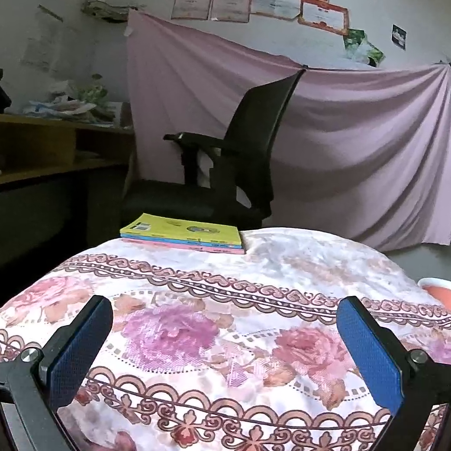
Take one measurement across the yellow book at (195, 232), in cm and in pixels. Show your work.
True size: about 20.2 cm
Edges: (129, 225), (239, 237)
Apparent size = sqrt((239 - 129)^2 + (237 - 225)^2) = 111 px
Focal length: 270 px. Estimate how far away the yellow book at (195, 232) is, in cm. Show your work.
Depth = focal length * true size / apparent size = 270 * 20.2 / 111 = 49.1 cm
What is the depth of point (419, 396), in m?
0.045
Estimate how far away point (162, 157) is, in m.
1.144
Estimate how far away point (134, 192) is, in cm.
84.9
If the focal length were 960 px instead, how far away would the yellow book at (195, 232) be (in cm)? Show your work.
Depth = focal length * true size / apparent size = 960 * 20.2 / 111 = 174.7 cm
